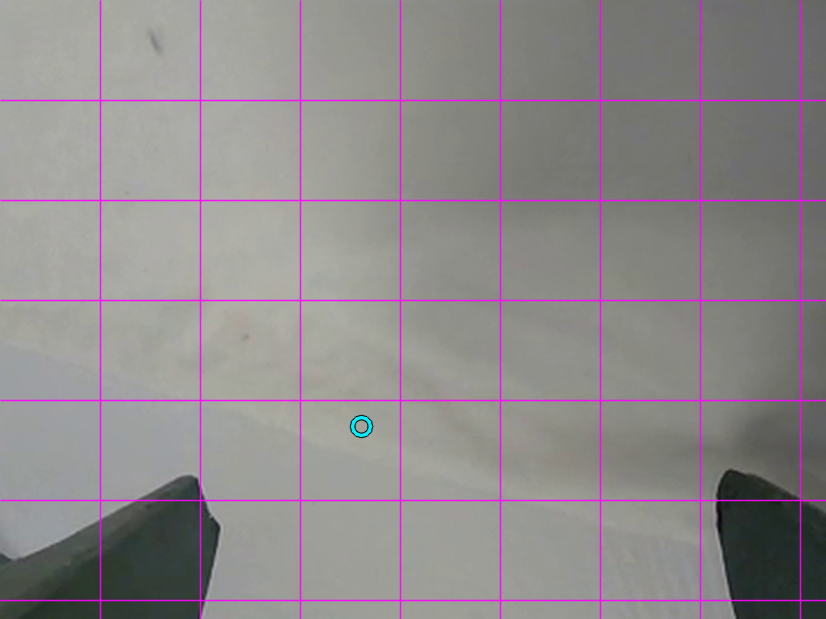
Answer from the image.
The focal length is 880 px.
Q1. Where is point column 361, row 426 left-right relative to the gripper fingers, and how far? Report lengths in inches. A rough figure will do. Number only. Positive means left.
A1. 1

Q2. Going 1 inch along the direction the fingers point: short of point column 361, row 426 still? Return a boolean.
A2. True

